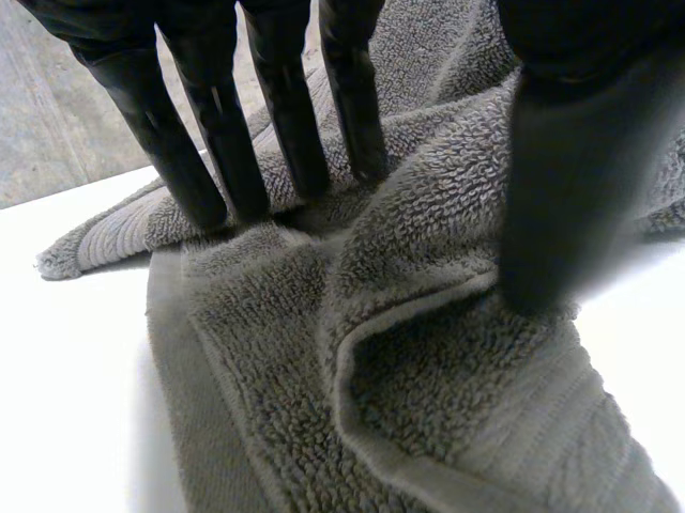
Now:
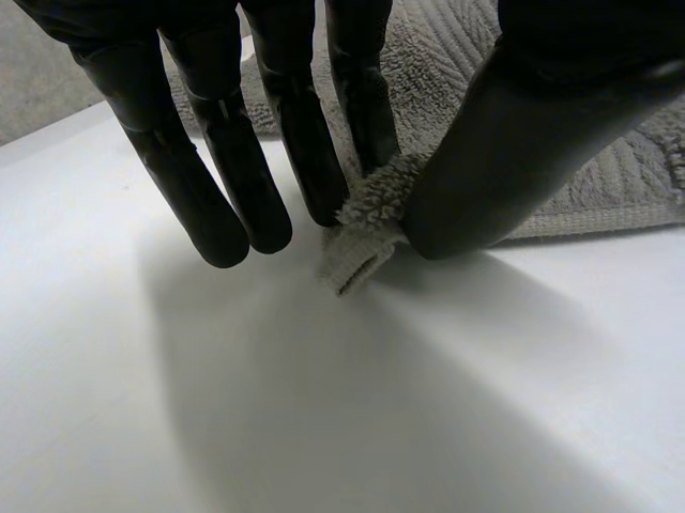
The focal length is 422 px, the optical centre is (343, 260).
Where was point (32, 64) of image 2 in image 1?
out of view
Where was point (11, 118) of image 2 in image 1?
out of view
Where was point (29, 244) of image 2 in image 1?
out of view
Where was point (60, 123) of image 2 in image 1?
out of view
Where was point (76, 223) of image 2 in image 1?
out of view
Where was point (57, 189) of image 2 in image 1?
out of view
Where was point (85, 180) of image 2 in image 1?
out of view
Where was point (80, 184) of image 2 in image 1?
out of view
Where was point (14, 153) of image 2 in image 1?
out of view
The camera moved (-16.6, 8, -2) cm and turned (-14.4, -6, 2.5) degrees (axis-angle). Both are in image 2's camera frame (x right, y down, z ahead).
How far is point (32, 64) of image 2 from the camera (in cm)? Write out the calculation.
Same point in image 1: out of view, so can't triangulate
Depth ≈ 48.5 cm
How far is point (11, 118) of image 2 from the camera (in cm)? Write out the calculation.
Same point in image 1: out of view, so can't triangulate
Depth ≈ 49.4 cm
